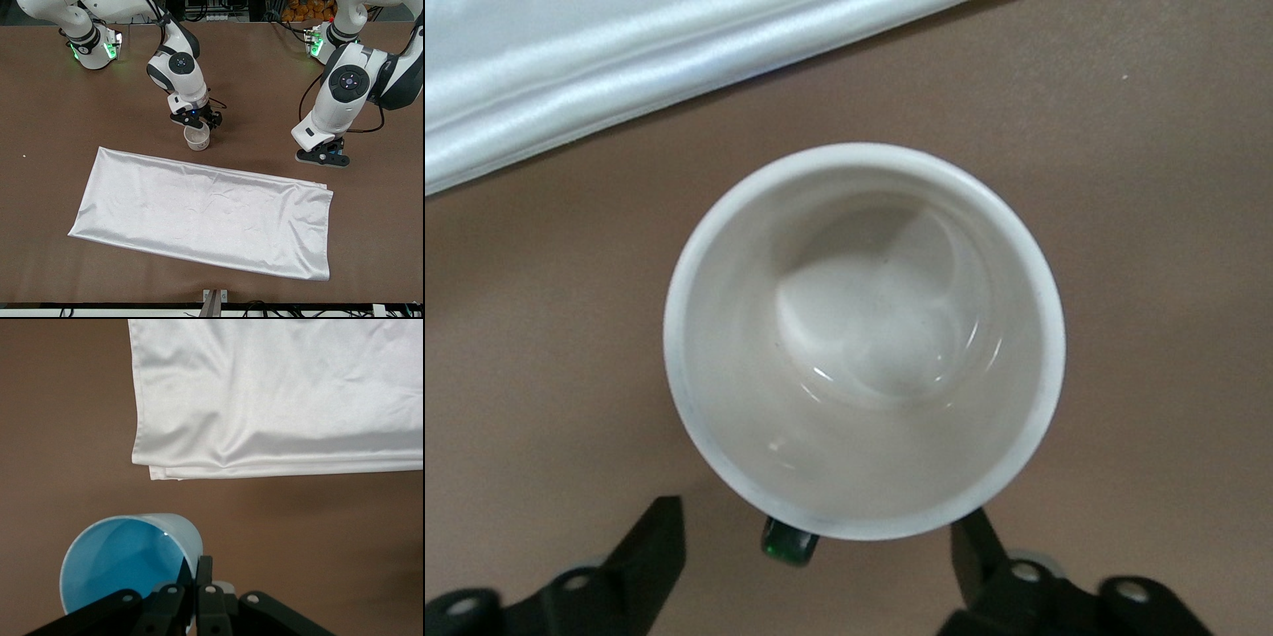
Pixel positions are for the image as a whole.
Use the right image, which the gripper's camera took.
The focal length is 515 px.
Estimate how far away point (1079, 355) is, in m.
0.197
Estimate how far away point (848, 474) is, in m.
0.154
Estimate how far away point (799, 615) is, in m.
0.234
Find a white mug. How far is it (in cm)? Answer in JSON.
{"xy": [862, 339], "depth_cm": 19.3}
